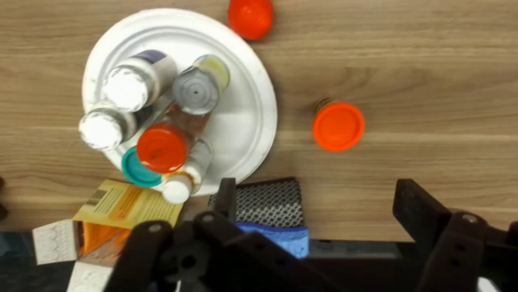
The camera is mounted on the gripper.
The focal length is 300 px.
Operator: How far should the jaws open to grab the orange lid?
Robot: 2.1 inches
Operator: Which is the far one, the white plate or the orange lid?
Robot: the white plate
